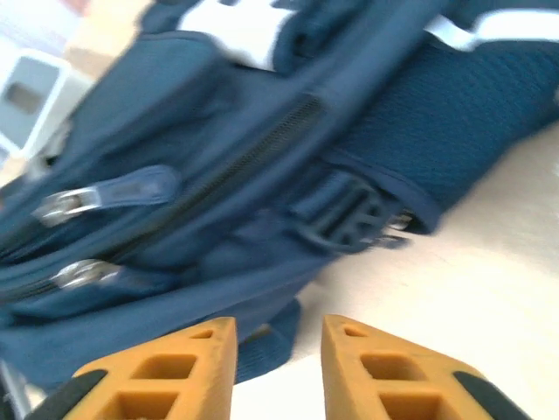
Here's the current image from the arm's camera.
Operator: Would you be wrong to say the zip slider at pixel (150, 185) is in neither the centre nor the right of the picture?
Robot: no
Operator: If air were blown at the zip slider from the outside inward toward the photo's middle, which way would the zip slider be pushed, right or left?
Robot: right
